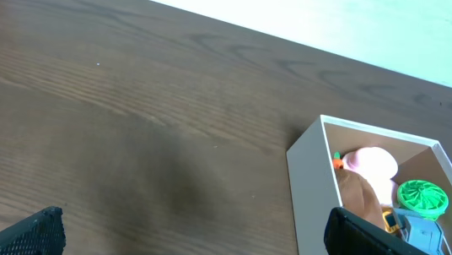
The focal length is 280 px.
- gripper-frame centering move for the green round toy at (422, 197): right 300 mm, down 166 mm
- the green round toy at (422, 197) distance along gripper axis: 205 mm
